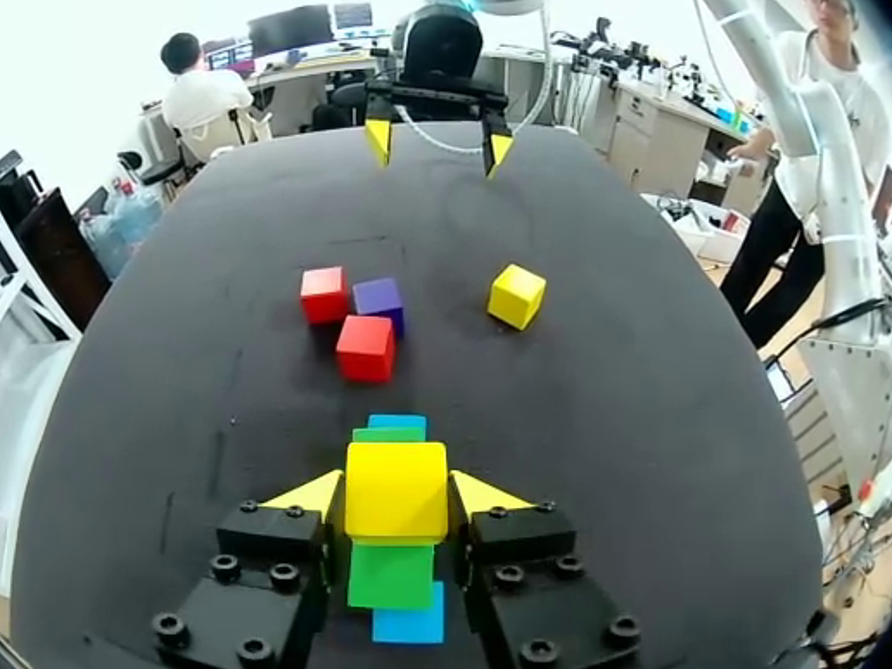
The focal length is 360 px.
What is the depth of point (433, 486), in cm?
9.8
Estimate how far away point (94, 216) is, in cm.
135.3
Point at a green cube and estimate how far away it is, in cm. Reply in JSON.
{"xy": [391, 576], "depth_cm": 11.1}
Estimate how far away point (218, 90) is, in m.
1.34
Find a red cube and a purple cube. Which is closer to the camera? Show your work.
Red cube: pixel (365, 348), depth: about 21.7 cm
Purple cube: pixel (375, 296), depth: about 24.4 cm
Depths: 21.7 < 24.4
Answer: red cube
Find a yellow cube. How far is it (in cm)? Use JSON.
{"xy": [396, 481], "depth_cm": 9.9}
